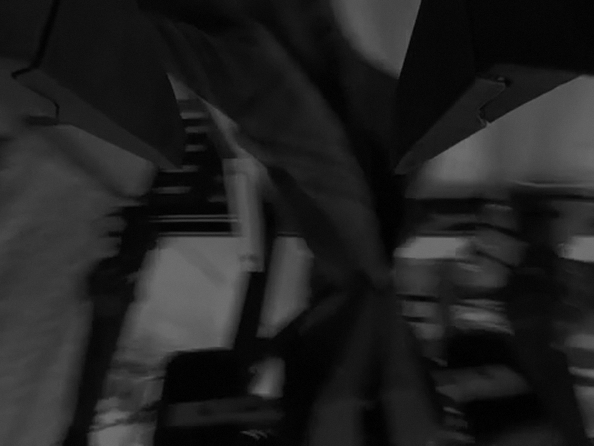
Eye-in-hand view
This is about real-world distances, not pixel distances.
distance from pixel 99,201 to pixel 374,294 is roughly 2.900 meters
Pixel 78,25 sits 0.069 meters from the camera.
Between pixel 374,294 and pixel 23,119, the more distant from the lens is pixel 23,119.
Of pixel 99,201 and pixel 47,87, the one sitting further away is pixel 99,201.
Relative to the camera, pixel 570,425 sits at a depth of 0.370 meters.
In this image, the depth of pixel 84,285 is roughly 0.660 meters.
